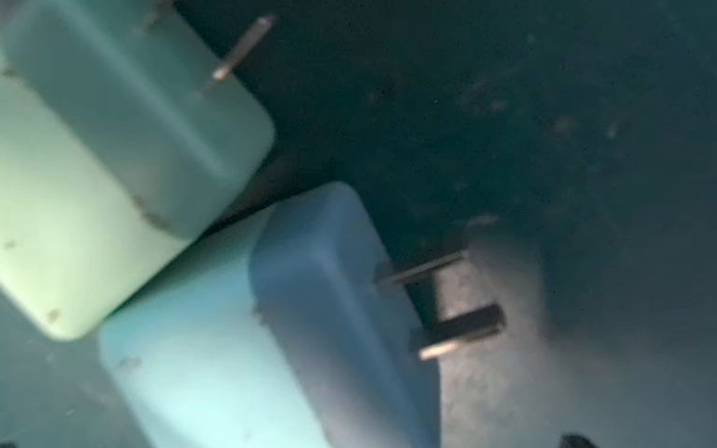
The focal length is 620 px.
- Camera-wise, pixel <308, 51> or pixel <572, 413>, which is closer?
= pixel <308, 51>
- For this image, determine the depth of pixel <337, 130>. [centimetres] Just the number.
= 10.8
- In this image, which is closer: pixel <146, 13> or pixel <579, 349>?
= pixel <146, 13>
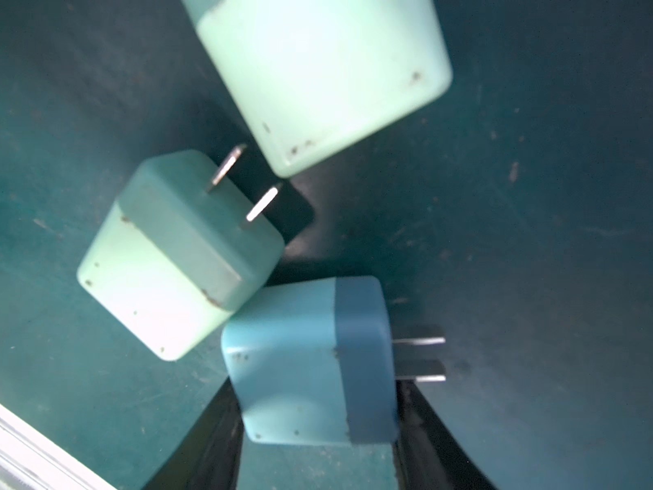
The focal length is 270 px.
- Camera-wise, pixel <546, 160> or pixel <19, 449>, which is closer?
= pixel <546, 160>
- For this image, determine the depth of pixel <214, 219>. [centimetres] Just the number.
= 6.6
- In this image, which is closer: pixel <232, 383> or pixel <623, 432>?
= pixel <232, 383>
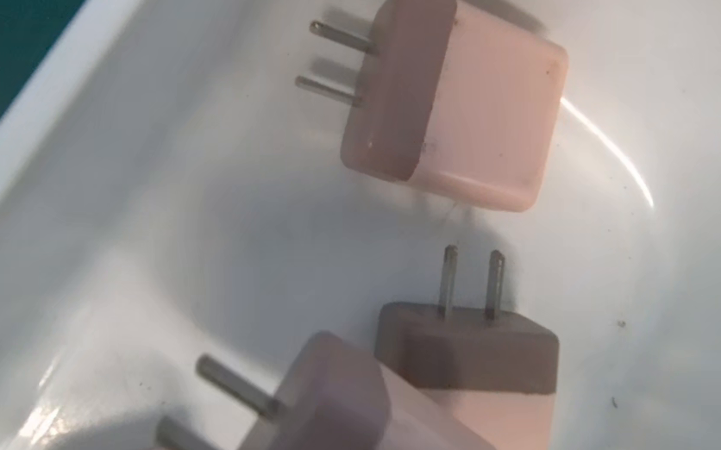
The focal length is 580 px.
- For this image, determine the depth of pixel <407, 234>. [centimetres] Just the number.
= 15.3
